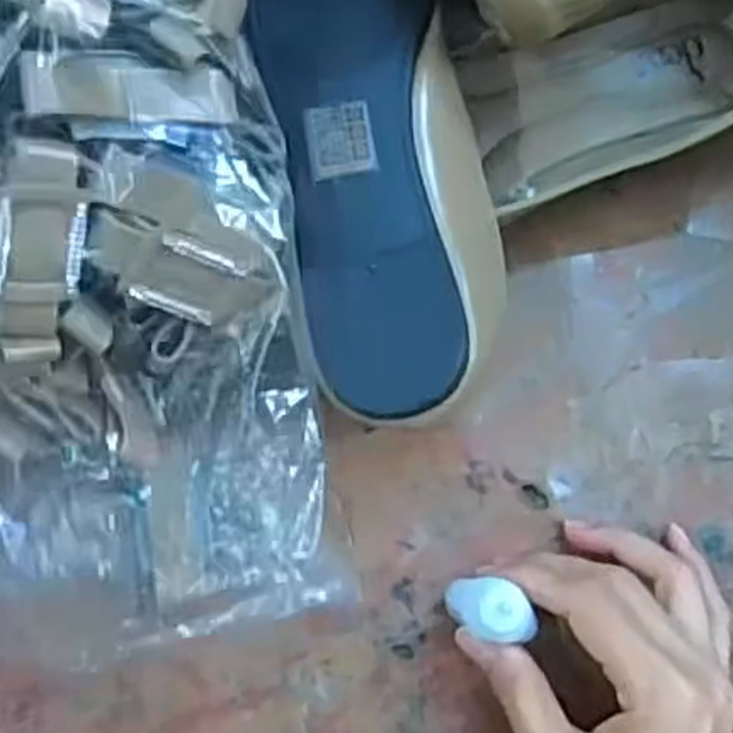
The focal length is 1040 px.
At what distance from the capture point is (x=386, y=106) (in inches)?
14.57

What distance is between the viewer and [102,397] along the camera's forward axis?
0.380 metres

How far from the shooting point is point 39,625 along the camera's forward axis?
0.399 m

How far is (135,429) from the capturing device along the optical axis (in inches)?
15.43

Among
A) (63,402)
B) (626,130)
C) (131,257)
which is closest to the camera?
(131,257)

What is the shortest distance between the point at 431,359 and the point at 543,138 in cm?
13.8

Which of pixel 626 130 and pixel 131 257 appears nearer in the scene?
pixel 131 257

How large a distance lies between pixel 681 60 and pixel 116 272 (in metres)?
0.253

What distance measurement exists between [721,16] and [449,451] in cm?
21.6

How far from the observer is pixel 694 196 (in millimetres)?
435

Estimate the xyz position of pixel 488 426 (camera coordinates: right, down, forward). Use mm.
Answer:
(50, 24, 415)

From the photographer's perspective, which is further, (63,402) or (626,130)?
(626,130)

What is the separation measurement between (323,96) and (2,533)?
19.4 cm

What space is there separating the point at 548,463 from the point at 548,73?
0.544 feet

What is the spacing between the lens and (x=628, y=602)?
35.5 centimetres

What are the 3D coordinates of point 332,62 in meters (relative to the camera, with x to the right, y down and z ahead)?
(-0.012, -0.111, 0.376)

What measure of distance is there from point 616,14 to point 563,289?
123 mm

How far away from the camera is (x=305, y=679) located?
1.298ft

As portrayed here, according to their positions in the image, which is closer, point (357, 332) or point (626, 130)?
point (357, 332)

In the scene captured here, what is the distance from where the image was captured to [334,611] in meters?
0.400

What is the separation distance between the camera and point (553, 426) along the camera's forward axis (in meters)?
0.415

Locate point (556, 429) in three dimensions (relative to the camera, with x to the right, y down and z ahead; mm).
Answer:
(77, 25, 415)

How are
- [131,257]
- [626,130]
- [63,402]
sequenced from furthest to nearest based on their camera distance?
[626,130] → [63,402] → [131,257]
